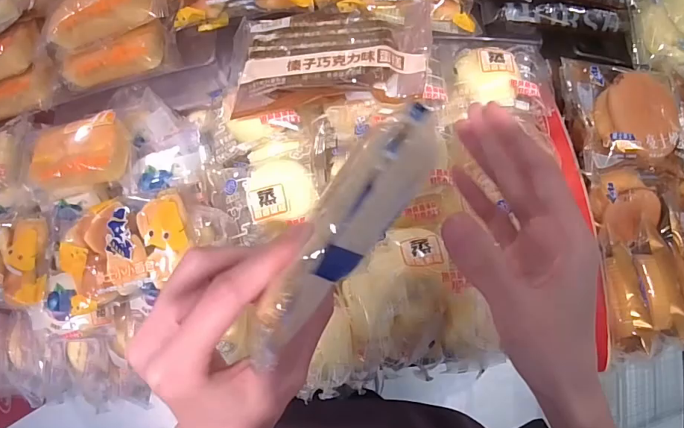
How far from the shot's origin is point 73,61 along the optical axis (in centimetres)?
34.1

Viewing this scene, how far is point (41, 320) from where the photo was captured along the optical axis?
1.031 feet

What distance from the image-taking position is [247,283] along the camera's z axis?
17.7 centimetres

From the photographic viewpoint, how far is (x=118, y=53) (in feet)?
1.124

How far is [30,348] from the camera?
13.43 inches

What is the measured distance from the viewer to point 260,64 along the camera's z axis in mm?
344

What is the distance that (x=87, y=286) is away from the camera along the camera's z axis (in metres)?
0.321

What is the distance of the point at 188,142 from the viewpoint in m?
0.387

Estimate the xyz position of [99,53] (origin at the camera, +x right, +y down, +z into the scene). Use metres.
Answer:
(-0.202, -0.149, 0.340)

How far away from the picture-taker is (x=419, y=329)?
1.124ft

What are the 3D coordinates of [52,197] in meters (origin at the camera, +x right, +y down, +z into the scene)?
(-0.251, -0.028, 0.349)

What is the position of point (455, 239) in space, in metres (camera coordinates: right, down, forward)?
(0.048, 0.010, 0.193)
